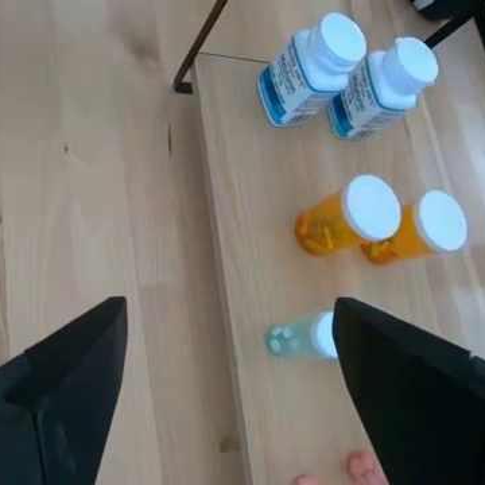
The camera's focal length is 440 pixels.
<question>Is the white-capped bottle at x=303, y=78 positioned left of the gripper? (yes/no)</question>
<answer>no</answer>
<question>Relative to the white-capped bottle, tell me if the round white cap at x=411, y=69 is right or left in the image.</question>
<answer>right</answer>
<question>Along the gripper's pointing axis, does a displacement of 100 mm leave the fingertips short of the plane level with the white-capped bottle? (yes/no)</question>
<answer>yes</answer>
